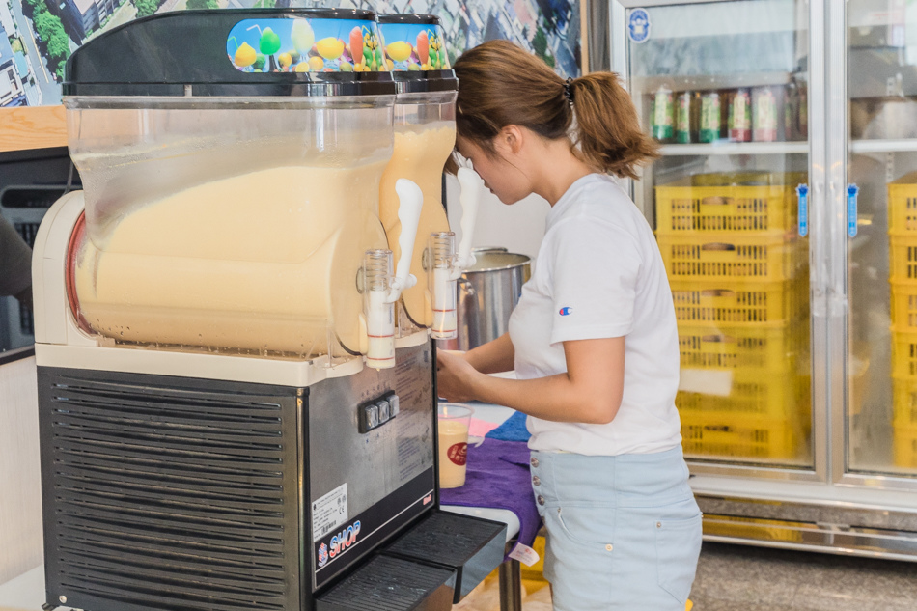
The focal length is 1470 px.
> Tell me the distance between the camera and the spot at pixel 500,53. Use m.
2.28
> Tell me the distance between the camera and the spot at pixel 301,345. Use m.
1.98
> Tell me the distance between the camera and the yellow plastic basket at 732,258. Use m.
3.94
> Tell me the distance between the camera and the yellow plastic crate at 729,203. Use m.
3.93
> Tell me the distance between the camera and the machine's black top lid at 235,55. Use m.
1.92
